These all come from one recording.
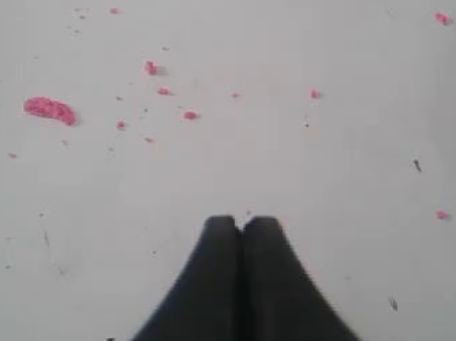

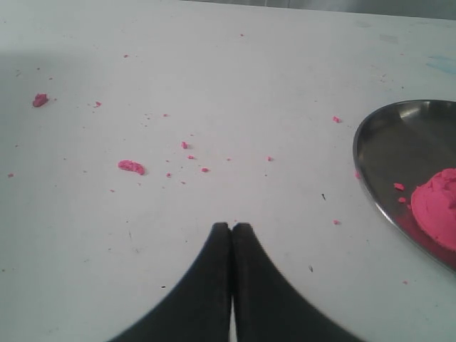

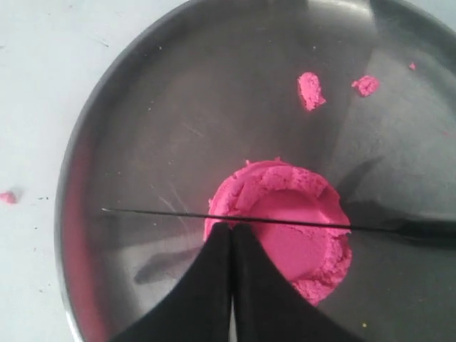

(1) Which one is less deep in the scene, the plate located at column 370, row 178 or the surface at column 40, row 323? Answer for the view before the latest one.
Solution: surface at column 40, row 323
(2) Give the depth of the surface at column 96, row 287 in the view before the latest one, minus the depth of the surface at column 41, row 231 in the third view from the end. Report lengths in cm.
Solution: -4.0
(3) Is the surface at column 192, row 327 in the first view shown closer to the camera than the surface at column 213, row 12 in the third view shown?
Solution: Yes
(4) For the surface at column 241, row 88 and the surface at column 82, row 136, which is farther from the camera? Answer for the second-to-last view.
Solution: surface at column 241, row 88
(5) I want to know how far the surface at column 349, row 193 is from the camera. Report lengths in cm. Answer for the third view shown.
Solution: 19.7
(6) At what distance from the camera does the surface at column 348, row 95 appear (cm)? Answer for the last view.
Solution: 21.0
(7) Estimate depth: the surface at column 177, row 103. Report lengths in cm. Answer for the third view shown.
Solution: 20.3
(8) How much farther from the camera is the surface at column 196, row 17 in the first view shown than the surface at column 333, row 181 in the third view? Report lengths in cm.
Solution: 17.2
